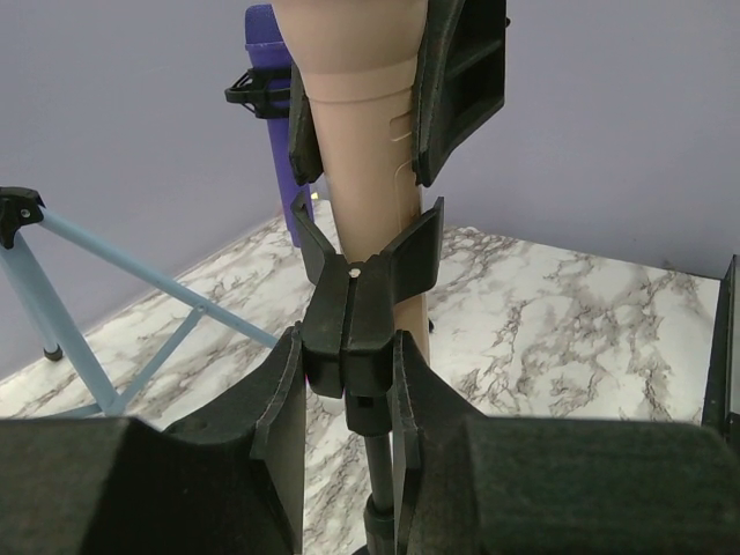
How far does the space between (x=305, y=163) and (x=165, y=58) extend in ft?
2.08

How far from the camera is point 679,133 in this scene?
575 mm

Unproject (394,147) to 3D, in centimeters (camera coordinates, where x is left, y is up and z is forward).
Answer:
(-0.7, 4.3, 14.4)

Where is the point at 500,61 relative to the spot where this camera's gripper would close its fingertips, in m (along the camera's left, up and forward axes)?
(-0.057, 0.106, 0.029)

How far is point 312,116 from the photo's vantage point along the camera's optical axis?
14.6 centimetres

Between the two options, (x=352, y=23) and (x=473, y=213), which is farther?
(x=473, y=213)

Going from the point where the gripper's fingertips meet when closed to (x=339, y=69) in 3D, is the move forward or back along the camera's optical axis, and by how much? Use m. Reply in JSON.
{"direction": "back", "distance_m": 0.022}

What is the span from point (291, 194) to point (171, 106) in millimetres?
343

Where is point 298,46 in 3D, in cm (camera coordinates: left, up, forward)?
(2.1, 6.6, 12.5)

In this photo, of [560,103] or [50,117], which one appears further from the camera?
[560,103]

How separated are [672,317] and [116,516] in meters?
0.63

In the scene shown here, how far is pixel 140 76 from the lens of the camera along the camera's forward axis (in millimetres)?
626

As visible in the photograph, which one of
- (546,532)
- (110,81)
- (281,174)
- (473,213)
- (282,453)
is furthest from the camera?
(473,213)

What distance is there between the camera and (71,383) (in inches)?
21.68

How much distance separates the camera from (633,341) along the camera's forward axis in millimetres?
512

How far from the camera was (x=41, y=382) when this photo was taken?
1.826 ft

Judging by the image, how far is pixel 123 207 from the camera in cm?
65.5

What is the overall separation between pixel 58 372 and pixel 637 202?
814mm

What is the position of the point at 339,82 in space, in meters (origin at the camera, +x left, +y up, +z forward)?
(0.010, 0.057, 0.129)

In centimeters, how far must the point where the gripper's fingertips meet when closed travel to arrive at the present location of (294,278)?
56.1

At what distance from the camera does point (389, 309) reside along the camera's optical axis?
13.5cm

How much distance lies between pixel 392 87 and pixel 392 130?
1.3 centimetres

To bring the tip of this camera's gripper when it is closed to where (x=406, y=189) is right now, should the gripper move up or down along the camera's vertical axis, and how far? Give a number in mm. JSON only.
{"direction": "up", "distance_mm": 51}

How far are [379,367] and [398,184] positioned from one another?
0.06 m

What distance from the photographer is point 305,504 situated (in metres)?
0.39

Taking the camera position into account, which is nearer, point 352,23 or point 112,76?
point 352,23

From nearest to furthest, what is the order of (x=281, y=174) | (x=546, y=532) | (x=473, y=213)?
(x=546, y=532) → (x=281, y=174) → (x=473, y=213)
